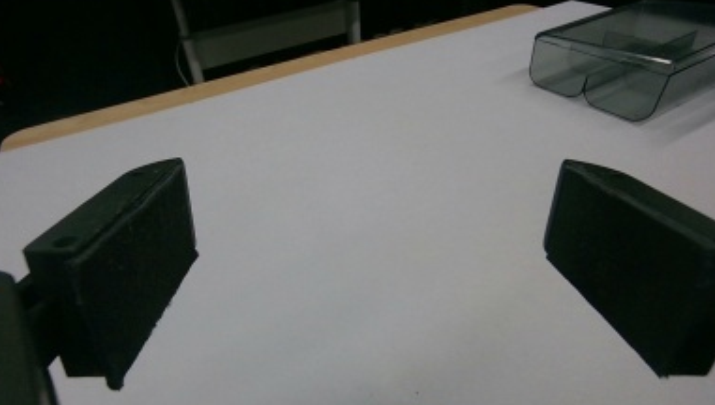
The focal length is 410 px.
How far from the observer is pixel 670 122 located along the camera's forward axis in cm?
35.1

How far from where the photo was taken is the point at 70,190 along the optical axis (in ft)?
1.041

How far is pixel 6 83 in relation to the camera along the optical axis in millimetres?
1516

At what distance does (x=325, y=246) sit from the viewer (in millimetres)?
255

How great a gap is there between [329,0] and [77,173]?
72.68 inches

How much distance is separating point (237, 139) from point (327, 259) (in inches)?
6.97

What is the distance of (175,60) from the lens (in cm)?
170.1

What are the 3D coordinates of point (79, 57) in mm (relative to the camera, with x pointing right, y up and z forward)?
(-1125, 589, 1587)

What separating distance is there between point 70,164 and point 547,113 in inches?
17.00

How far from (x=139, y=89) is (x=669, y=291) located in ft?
6.620

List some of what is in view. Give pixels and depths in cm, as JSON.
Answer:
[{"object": "box", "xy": [637, 57], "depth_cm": 33.6}]

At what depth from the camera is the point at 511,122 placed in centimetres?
36.5

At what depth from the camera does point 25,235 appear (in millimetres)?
277

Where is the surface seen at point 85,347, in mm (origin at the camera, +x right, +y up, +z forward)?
(-44, -23, 64)

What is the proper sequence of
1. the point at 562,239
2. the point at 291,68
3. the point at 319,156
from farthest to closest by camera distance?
the point at 291,68 → the point at 319,156 → the point at 562,239

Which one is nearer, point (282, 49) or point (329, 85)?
point (329, 85)

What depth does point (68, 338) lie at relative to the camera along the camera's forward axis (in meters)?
0.063

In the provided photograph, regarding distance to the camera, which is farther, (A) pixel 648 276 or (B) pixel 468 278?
(B) pixel 468 278
